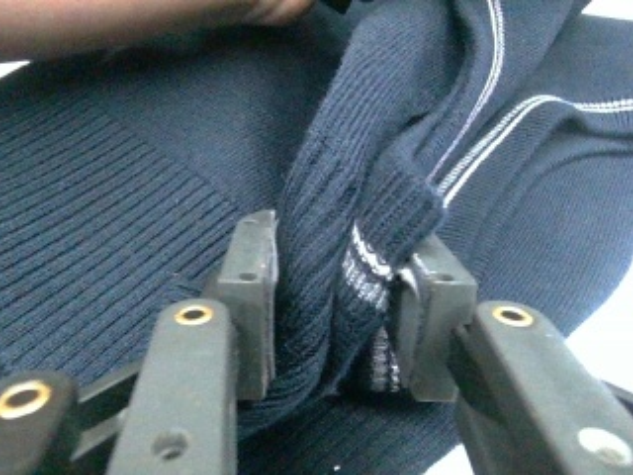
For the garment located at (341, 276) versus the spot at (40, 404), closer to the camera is the spot at (40, 404).
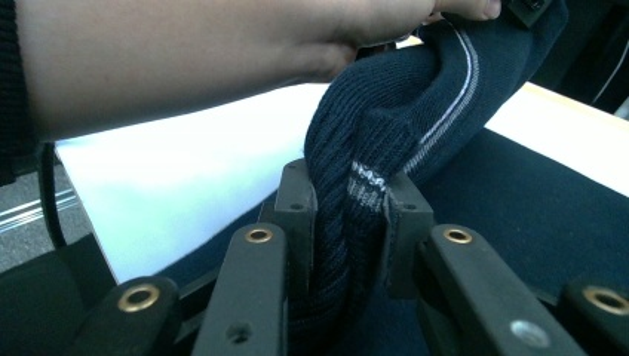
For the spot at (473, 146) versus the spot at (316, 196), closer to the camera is the spot at (316, 196).
